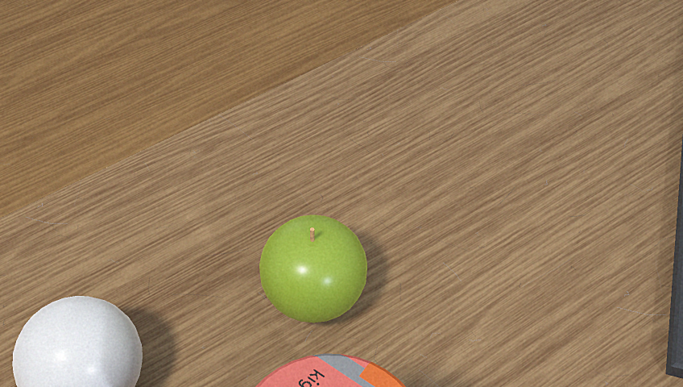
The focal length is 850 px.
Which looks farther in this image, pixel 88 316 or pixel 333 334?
pixel 333 334

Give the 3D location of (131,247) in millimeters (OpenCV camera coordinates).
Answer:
(-134, 35, 544)

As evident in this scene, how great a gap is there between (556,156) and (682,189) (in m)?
0.085

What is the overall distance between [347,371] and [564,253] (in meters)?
0.236

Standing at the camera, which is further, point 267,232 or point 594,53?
point 594,53

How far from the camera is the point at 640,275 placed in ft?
1.753

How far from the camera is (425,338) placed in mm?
506

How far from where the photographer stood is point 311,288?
0.470 metres

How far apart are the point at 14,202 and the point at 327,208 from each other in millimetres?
1093

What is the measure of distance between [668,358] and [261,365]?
23.5 cm

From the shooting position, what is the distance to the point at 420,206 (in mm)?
566

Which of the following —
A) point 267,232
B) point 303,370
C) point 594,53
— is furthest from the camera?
point 594,53

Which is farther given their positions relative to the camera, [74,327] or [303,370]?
[74,327]

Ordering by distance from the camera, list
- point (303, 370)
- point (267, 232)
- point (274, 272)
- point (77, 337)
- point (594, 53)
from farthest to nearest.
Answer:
point (594, 53), point (267, 232), point (274, 272), point (77, 337), point (303, 370)

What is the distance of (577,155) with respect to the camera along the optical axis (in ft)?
1.953

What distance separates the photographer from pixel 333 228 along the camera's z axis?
48.7 cm

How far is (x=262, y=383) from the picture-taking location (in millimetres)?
353

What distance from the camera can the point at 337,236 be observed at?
482 millimetres

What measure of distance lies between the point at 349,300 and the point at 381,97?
0.647ft

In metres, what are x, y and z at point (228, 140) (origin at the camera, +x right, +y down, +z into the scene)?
(-0.080, -0.037, 0.601)

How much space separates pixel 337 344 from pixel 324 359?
5.67 inches

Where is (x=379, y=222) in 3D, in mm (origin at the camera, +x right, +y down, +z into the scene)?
(25, 19, 558)

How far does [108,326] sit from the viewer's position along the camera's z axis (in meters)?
0.442
